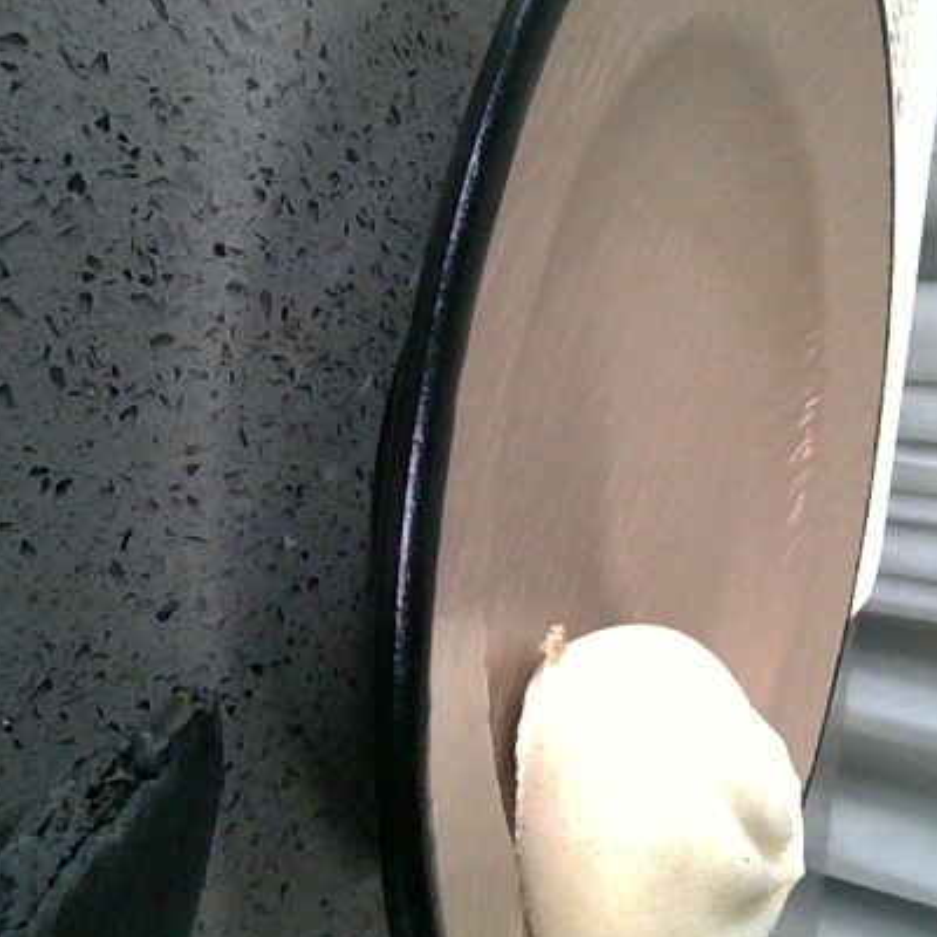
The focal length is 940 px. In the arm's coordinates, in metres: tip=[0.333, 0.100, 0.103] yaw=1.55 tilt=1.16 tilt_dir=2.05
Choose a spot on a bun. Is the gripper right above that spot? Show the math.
Bun: at (659, 816)
Where the gripper would land: (215, 661)
Gap right in the picture: about 0.026 m
Gap up in the picture: about -0.020 m
Picture right, in the arm's axes = (cos(yaw), sin(yaw)) = (cos(1.55), sin(1.55)) = (0.021, 1.000)
Picture up, in the arm's axes = (-sin(yaw), cos(yaw)) = (-1.000, 0.021)
Move = gap right * picture right + gap up * picture up = 0.026 * (0.021, 1.000) + (-0.020) * (-1.000, 0.021) = (0.021, 0.026) m
Goal = tip + move = (0.333, 0.100) + (0.021, 0.026) = (0.354, 0.126) m
Length of the move = sqrt(0.021^2 + 0.026^2) = 0.033 m
Lined up (within 0.02 m)? 0.033 >= 0.02, so no
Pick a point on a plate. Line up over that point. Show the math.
Plate: at (671, 336)
Where the gripper would land: (215, 661)
Gap right in the picture: about 0.104 m
Gap up in the picture: about 0.052 m
Picture right, in the arm's axes = (cos(yaw), sin(yaw)) = (cos(1.55), sin(1.55)) = (0.021, 1.000)
Picture up, in the arm's axes = (-sin(yaw), cos(yaw)) = (-1.000, 0.021)
Move = gap right * picture right + gap up * picture up = 0.104 * (0.021, 1.000) + 0.052 * (-1.000, 0.021) = (-0.050, 0.105) m
Goal = tip + move = (0.333, 0.100) + (-0.050, 0.105) = (0.283, 0.205) m
Length of the move = sqrt((-0.050)^2 + 0.105^2) = 0.116 m
Lined up before the move (within 0.02 m)? 0.116 >= 0.02, so no
